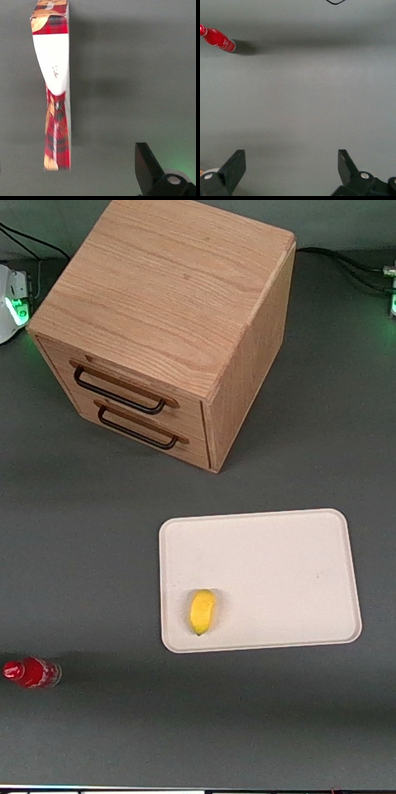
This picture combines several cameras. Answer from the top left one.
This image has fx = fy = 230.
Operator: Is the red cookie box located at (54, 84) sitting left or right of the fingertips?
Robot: left
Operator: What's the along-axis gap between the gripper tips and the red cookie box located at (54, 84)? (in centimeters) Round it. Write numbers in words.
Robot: twelve centimetres
